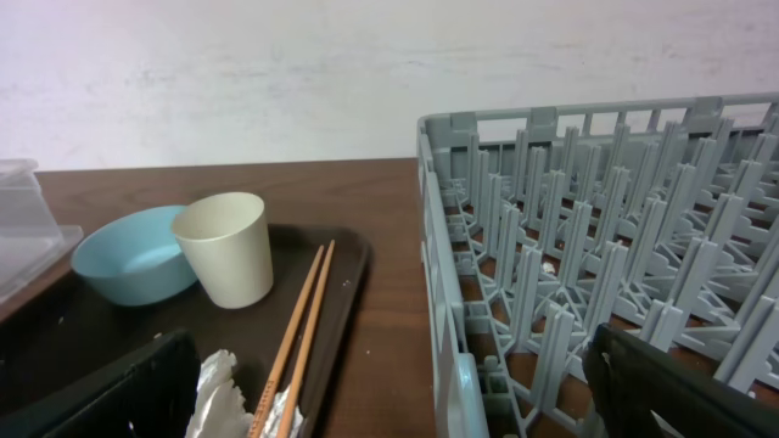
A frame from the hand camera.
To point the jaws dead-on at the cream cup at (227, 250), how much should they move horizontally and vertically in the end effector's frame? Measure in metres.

It's 0.124m to the left and 0.078m down in the gripper's frame.

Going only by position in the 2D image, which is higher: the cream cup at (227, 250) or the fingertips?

In the 2D image, the cream cup at (227, 250) appears higher than the fingertips.

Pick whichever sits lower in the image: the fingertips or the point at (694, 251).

The fingertips are lower in the image.

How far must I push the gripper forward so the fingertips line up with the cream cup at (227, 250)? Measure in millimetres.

Approx. 193mm.

